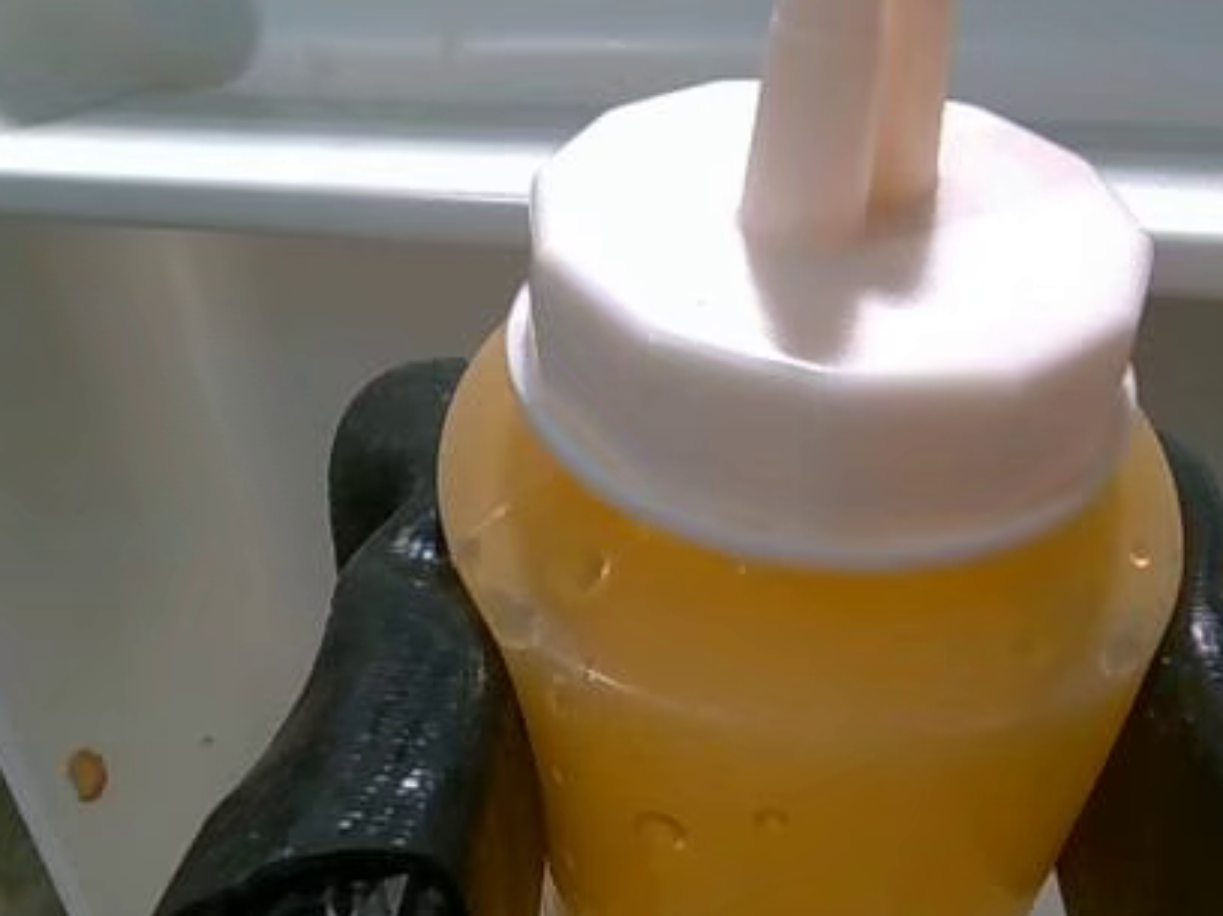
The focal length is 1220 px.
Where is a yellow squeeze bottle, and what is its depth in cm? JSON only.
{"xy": [812, 509], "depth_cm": 5.6}
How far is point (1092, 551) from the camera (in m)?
0.065
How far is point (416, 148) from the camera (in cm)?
21.6
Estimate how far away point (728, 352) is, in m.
0.055
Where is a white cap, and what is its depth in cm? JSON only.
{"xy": [899, 397], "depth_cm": 5.5}
